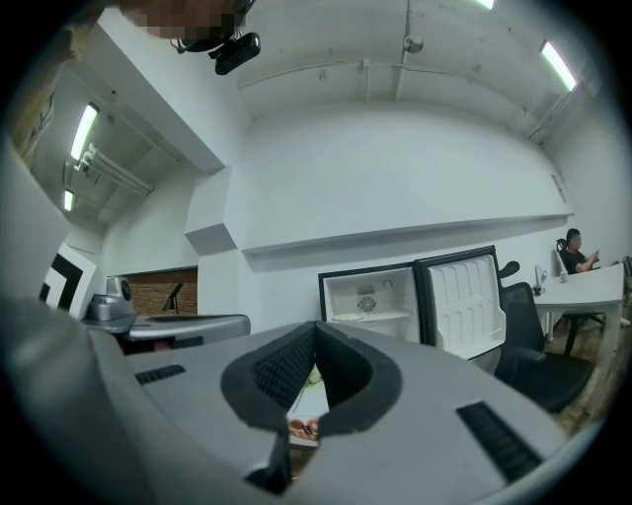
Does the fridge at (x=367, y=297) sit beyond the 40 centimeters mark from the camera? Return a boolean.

True

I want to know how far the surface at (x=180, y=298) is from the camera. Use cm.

112.0

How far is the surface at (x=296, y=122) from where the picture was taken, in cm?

118.7

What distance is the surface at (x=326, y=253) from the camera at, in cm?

99.3

